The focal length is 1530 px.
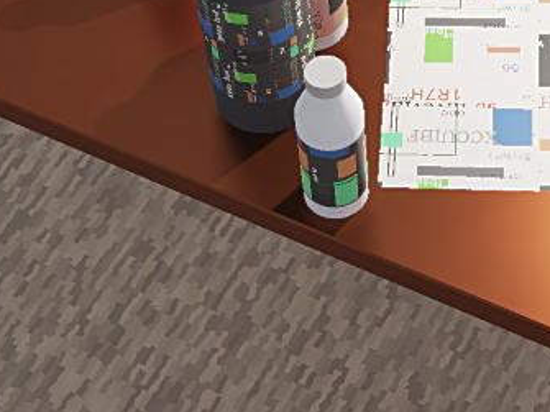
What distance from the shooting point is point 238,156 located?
4.103 ft

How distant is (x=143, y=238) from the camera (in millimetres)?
2325

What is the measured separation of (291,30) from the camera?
1.174m

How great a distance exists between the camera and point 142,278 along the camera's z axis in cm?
228.5

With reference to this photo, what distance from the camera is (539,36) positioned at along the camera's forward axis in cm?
129.5

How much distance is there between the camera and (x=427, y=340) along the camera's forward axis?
218.3 cm

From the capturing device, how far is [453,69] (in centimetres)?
128.3
